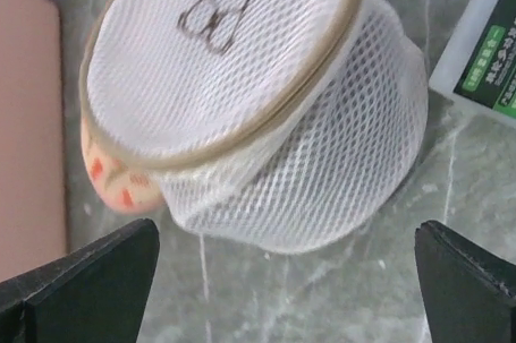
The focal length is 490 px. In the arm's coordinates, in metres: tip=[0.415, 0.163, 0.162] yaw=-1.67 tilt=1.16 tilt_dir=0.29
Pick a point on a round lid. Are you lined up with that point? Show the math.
Round lid: pixel (223, 24)
Going straight down, the gripper lands at: (481, 235)
Gap right in the picture: about -0.074 m
Gap up in the picture: about 0.100 m
Picture right, in the arm's axes = (cos(yaw), sin(yaw)) = (cos(-1.67), sin(-1.67)) = (-0.099, -0.995)
Picture up, in the arm's axes = (-sin(yaw), cos(yaw)) = (0.995, -0.099)
Move = gap right * picture right + gap up * picture up = -0.074 * (-0.099, -0.995) + 0.100 * (0.995, -0.099) = (0.107, 0.064) m
New position = tip + move = (0.415, 0.163) + (0.107, 0.064) = (0.522, 0.227) m
Length of the move = sqrt(0.107^2 + 0.064^2) = 0.125 m
Lined up (within 0.02 m)? 0.125 >= 0.02, so no
